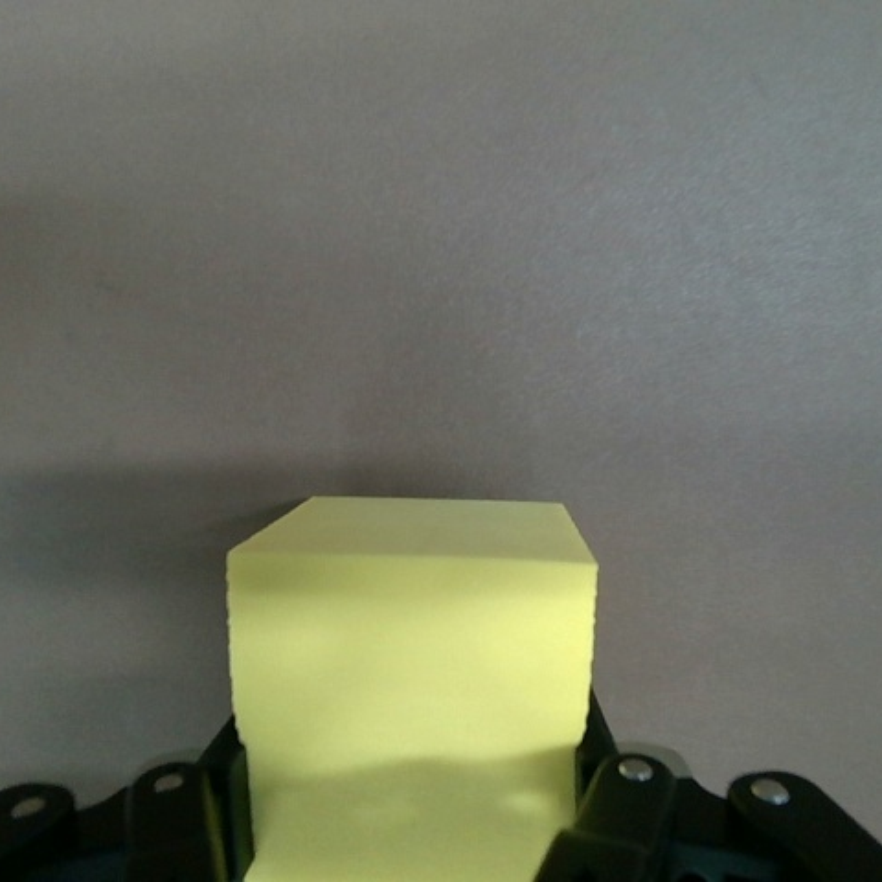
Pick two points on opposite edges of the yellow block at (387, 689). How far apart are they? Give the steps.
Actual span: about 5.9 cm
Edges: (234, 689), (587, 689)
Apparent span = 587 - 234 = 353 px
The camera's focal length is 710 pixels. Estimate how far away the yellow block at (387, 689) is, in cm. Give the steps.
Depth = focal length * actual span / apparent span = 710 * 5.9 / 353 = 11.9 cm
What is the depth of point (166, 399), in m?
0.189
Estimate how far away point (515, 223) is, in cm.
18.5
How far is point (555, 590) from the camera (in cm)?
11.5
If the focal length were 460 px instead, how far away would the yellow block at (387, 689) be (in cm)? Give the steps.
Depth = focal length * actual span / apparent span = 460 * 5.9 / 353 = 7.7 cm
